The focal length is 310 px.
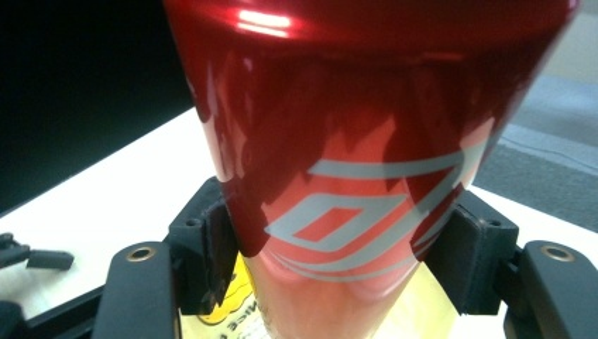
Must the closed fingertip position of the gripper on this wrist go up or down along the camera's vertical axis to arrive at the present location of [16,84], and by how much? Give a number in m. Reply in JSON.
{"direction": "up", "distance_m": 0.242}

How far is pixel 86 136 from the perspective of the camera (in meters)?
1.011

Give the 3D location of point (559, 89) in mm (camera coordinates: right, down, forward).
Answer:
(1448, -442, 1690)

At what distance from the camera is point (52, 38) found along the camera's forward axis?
869 millimetres

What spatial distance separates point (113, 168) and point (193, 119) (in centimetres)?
16.1

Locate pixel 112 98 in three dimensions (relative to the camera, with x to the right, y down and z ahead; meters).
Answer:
(-0.636, -0.243, 1.039)

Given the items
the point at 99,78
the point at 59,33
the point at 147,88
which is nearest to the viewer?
the point at 59,33

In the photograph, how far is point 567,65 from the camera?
156.5 centimetres

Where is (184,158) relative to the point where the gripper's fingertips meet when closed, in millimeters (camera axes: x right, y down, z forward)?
(-192, -23, 378)

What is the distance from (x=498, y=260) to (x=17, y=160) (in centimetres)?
119.9

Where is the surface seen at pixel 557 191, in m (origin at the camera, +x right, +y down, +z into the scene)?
(1.026, 0.087, 1.204)

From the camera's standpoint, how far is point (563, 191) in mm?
1202

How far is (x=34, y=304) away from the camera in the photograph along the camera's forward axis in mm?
332

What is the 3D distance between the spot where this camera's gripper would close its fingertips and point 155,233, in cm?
34.3

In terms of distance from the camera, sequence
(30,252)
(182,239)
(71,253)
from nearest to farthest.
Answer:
(182,239) → (30,252) → (71,253)

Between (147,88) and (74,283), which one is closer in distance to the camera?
(74,283)

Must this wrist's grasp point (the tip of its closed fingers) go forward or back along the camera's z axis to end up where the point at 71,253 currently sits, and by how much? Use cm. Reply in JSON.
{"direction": "forward", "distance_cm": 25.1}

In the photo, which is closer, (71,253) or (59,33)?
(71,253)

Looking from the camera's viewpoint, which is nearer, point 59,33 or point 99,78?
point 59,33

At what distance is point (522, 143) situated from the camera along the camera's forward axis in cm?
141.0

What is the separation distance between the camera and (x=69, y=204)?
1.430 ft

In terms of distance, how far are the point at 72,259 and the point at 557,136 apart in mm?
1849

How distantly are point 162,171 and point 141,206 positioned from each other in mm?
70

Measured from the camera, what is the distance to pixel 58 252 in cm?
35.2

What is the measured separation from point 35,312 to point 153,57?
3.296ft

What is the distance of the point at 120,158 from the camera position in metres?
0.501

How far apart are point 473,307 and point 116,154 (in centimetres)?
56.1
